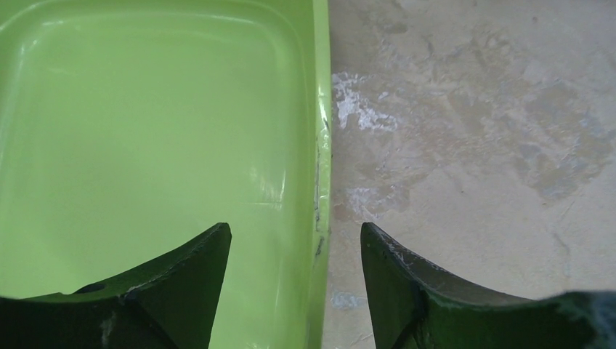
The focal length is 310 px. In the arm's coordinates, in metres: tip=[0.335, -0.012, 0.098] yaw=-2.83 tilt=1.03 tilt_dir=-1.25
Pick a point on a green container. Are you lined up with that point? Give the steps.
Green container: pixel (145, 131)
Going straight down, the gripper lands at: (302, 232)
Offset right in the image: about -0.125 m
Offset up in the image: about 0.078 m
Image right, in the arm's axes = (cos(yaw), sin(yaw)) = (cos(-2.83), sin(-2.83)) = (-0.952, -0.307)
Image up, in the arm's axes = (-sin(yaw), cos(yaw)) = (0.307, -0.952)
Move = offset right * image right + offset up * image up = -0.125 * (-0.952, -0.307) + 0.078 * (0.307, -0.952) = (0.143, -0.036) m
New position = tip + move = (0.335, -0.012) + (0.143, -0.036) = (0.478, -0.048) m
Distance to move = sqrt(0.143^2 + (-0.036)^2) = 0.147 m
Lined up (within 0.02 m)? 0.147 >= 0.02, so no
